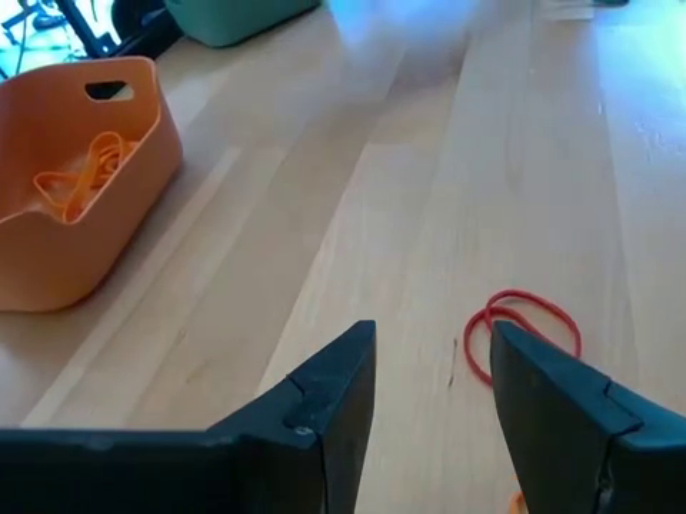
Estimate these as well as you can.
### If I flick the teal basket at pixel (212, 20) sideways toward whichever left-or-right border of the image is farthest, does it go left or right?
right

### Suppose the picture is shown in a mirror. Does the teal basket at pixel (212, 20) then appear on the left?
no

